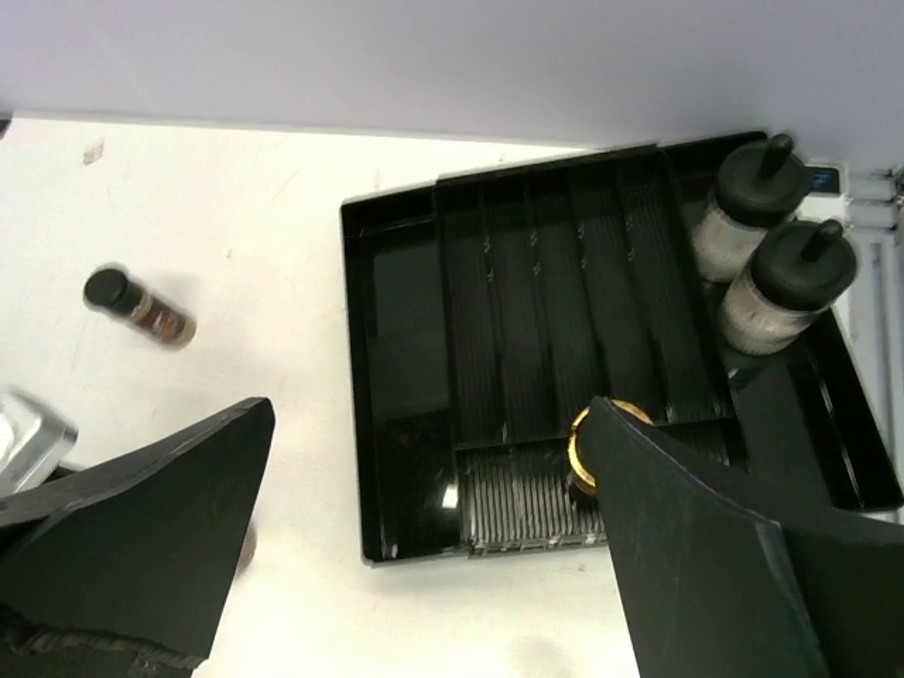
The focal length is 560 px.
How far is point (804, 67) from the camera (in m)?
0.435
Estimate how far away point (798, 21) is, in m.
0.402
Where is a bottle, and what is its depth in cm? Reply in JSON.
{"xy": [110, 293], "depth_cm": 46.3}
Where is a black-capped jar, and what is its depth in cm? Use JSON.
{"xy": [760, 187], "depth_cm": 39.3}
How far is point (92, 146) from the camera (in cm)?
68.2
